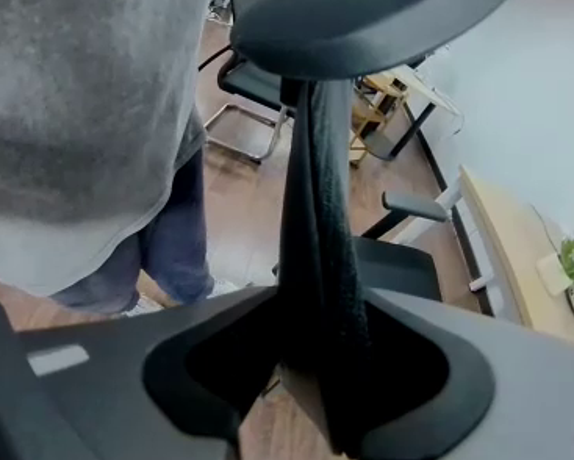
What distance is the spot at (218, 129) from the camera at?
1.48 m.
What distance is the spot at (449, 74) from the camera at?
2.04 m.
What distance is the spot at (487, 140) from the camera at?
1.50 m.
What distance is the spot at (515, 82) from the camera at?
1.17 m.
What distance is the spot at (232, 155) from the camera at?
1.39 m.
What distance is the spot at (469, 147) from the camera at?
1.69 m.
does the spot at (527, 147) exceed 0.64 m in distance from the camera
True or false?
True.
